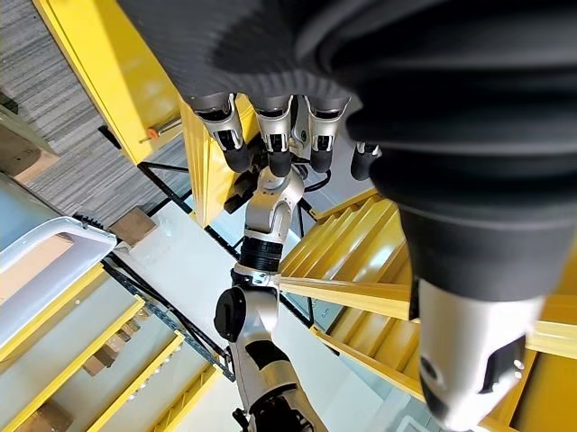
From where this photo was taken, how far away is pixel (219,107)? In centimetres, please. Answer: 13.3 centimetres.
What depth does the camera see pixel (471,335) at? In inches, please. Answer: 2.9 inches.
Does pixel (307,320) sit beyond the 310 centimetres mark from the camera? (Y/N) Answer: N.
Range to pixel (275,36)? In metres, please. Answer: 0.074 metres.
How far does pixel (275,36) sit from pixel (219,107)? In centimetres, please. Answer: 6.6 centimetres.
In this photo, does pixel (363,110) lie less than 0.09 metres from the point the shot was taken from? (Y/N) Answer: Y.
